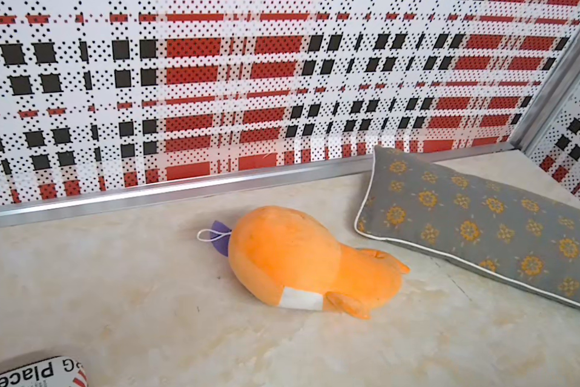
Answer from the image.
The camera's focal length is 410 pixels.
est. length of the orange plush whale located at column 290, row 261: 18.0 centimetres
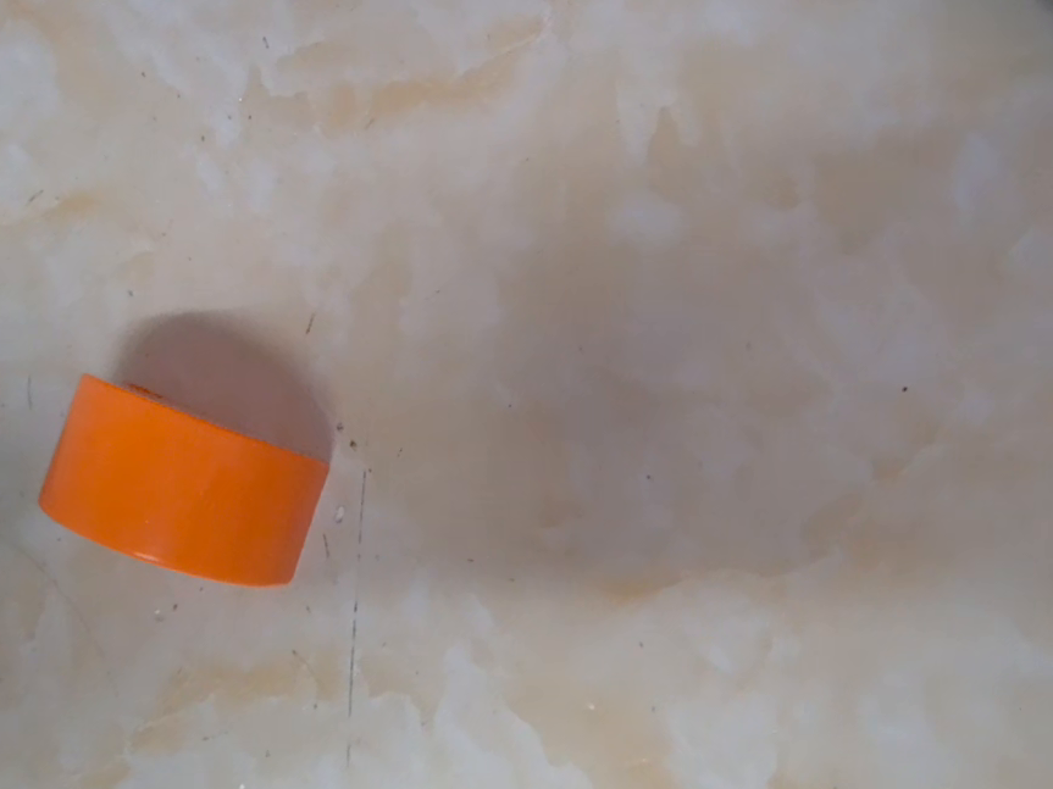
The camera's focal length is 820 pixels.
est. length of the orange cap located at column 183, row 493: 6.1 centimetres
